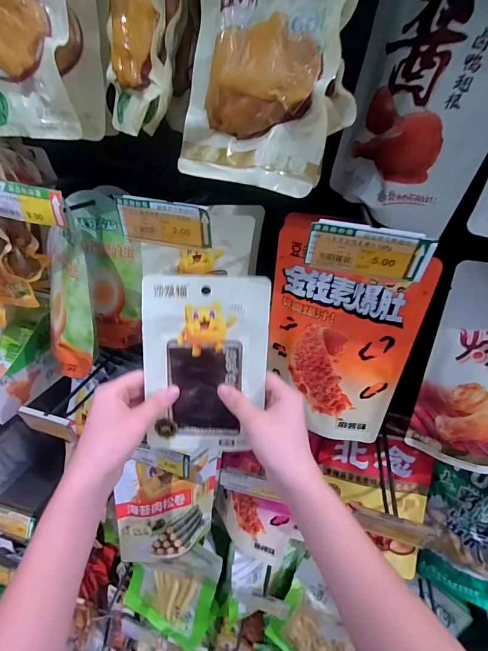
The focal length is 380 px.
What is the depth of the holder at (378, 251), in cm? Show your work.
Edge pixels: (307, 242), (428, 262)
Actual size ≈ 9.8 cm
Size in the image = √((428 - 307)² + (262 - 242)²) = 123 px
Distance = focal length × actual size / size in the image = 380 × 9.8 / 123 = 30.3 cm
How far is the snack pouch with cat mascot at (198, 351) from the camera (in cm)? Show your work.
Edge pixels: (203, 275), (203, 447)
Actual size ≈ 18.0 cm
Size in the image = 447 - 275 = 172 px
Distance = focal length × actual size / size in the image = 380 × 18.0 / 172 = 39.8 cm
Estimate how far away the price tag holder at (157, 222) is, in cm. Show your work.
Edge pixels: (119, 216), (211, 229)
Actual size ≈ 8.4 cm
Size in the image = √((211 - 119)² + (229 - 216)²) = 93 px
Distance = focal length × actual size / size in the image = 380 × 8.4 / 93 = 34.3 cm
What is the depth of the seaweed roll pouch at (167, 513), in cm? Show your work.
Edge pixels: (139, 450), (139, 562)
Actual size ≈ 17.2 cm
Size in the image = 562 - 450 = 112 px
Distance = focal length × actual size / size in the image = 380 × 17.2 / 112 = 58.4 cm
